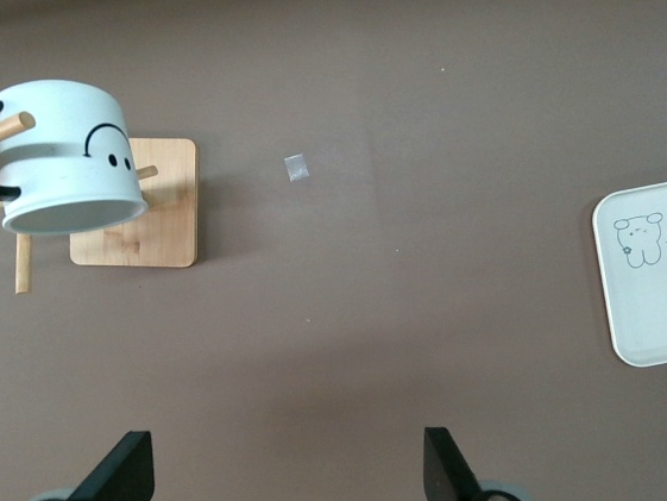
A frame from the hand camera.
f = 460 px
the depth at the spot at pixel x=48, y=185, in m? I'd say 0.292 m.
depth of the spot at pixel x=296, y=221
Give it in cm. Its depth is about 58.5 cm.
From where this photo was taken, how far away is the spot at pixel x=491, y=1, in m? Maybe 0.580 m.
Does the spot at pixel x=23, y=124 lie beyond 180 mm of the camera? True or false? true
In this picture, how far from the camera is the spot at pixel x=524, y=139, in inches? It's 22.9 in away.
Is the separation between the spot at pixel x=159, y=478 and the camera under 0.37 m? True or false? false
